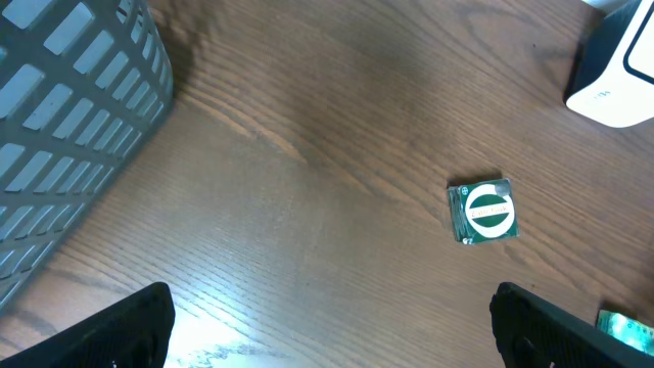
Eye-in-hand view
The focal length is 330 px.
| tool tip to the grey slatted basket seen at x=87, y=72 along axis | 0.11 m |
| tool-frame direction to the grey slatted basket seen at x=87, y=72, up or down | Up |
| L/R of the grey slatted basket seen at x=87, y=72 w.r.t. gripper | Left |
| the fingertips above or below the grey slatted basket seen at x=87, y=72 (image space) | Below |
